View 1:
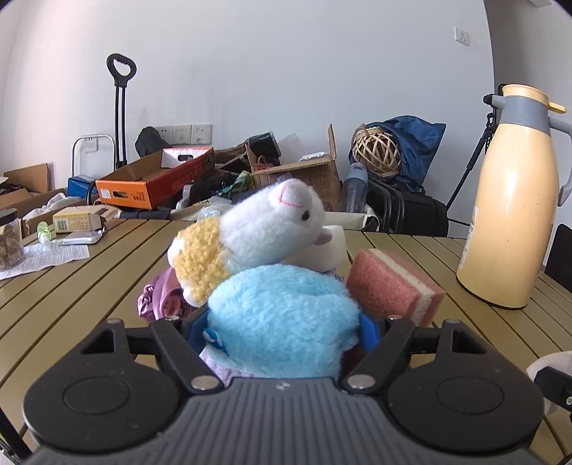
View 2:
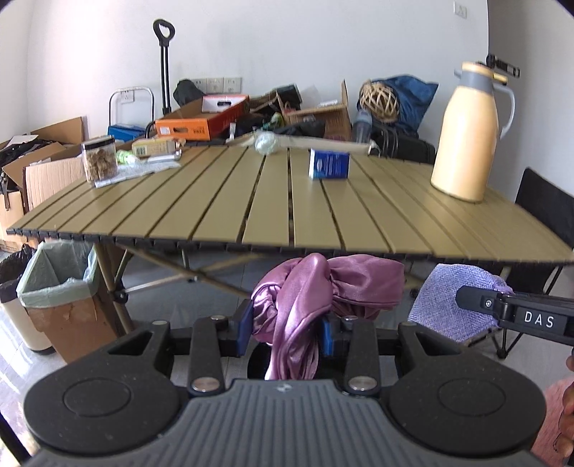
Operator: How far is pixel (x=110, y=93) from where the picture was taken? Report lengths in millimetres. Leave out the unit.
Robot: 1104
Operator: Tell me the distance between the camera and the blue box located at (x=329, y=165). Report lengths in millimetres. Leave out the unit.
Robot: 506
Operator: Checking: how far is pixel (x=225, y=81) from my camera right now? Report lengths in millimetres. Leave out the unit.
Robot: 1144
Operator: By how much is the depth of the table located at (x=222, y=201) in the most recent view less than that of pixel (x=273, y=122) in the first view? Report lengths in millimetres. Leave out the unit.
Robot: 622
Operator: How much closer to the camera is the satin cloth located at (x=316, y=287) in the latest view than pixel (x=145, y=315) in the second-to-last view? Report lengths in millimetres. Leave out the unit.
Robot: 94
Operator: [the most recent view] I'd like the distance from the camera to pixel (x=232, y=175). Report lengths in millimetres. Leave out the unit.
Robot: 520
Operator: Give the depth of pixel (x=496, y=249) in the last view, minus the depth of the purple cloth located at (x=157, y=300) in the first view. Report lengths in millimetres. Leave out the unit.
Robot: 115
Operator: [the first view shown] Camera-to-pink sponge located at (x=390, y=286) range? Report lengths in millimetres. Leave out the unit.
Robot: 155
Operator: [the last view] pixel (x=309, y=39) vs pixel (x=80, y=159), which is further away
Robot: pixel (x=309, y=39)
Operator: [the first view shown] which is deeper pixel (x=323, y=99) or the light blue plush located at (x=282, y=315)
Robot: pixel (x=323, y=99)
